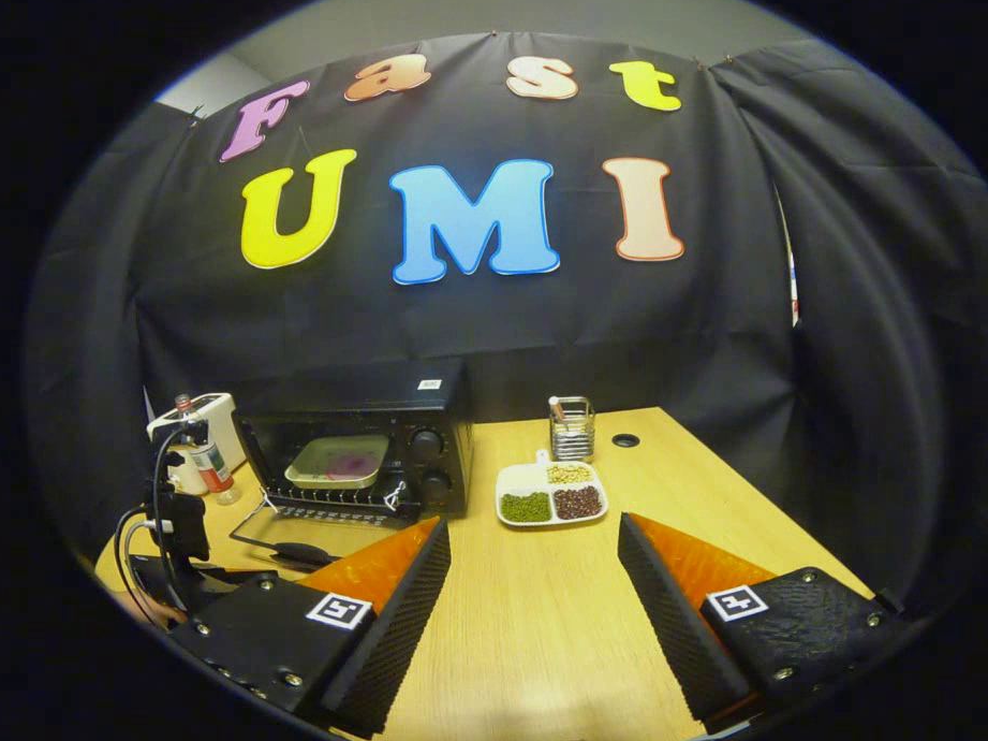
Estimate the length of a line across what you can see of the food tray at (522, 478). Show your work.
True size ≈ 16.0 cm
Edges: (496, 491), (601, 485)
Apparent size = √((601 − 496)² + (491 − 485)²) = 105 px
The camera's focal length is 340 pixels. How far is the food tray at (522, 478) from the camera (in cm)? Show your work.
Depth = focal length × true size / apparent size = 340 × 16.0 / 105 = 51.8 cm
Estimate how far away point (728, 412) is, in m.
0.769
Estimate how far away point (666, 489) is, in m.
0.482
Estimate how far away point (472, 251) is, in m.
0.640
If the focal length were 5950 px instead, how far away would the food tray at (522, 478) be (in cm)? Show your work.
Depth = focal length × true size / apparent size = 5950 × 16.0 / 105 = 906.7 cm
